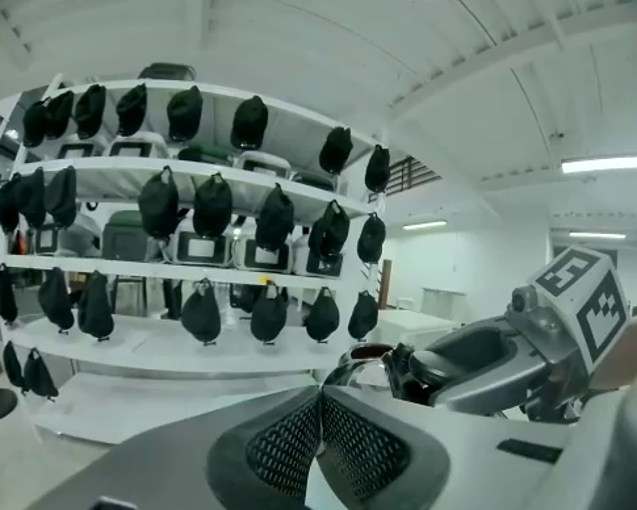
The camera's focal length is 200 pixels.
Is it the point at (432,384) or the point at (501,241) that's farther from the camera?
The point at (501,241)
Next: depth of the point at (141,285) minus depth of the point at (293,333). (in m)
1.07 meters
How far does the camera sit from the point at (133,293) in m?
2.37 meters
How far from the camera would you say the point at (426,239) is in m?
4.70 meters
What distance separates the point at (166,416) from the camera in m?
0.72 meters
